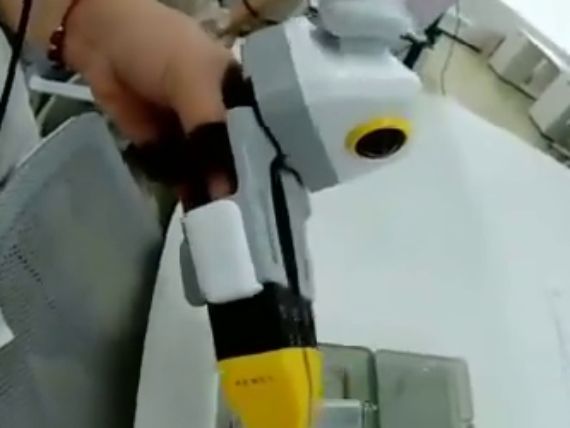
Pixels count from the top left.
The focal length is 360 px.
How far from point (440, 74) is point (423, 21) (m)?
2.636 meters
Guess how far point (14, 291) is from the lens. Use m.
0.184 meters
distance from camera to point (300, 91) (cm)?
12.3 centimeters
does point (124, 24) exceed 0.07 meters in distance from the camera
Yep
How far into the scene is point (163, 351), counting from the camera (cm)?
28.7 centimeters
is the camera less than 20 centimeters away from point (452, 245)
Nope
